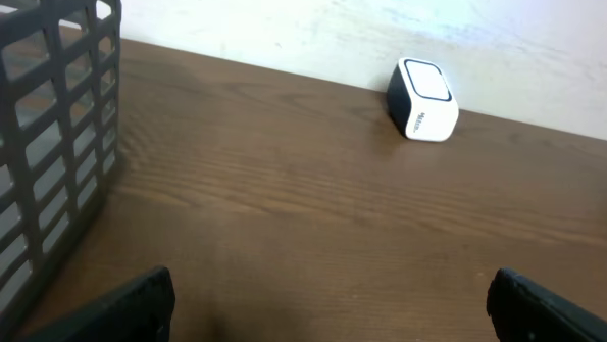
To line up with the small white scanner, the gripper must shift right.
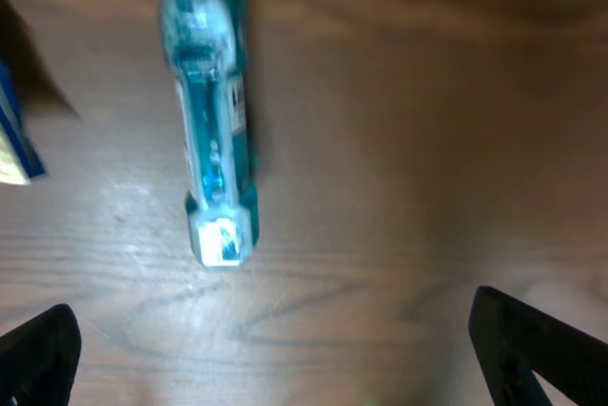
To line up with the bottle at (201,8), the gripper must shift left.
